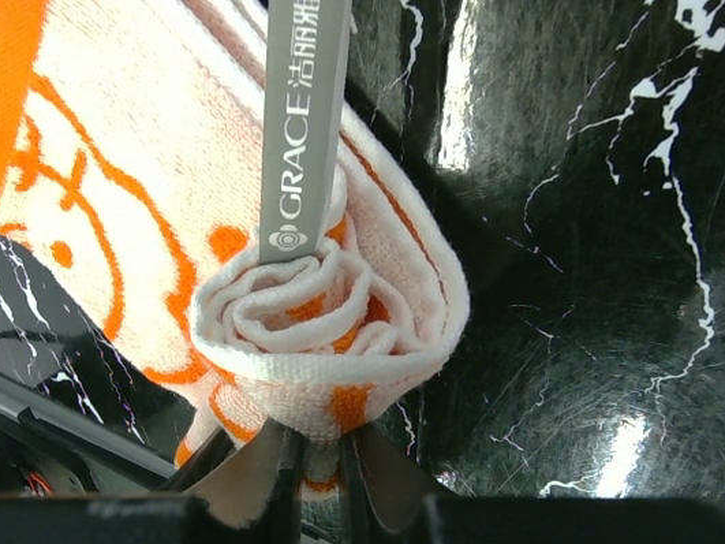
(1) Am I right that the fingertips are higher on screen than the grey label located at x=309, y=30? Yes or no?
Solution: No.
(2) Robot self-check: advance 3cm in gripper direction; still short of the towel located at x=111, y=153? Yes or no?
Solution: yes
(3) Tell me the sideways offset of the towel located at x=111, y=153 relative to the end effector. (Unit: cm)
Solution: About 6.1cm left.
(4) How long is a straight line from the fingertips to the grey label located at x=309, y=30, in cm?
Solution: It's 9.3cm.
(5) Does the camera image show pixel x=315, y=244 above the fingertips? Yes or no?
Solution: Yes.
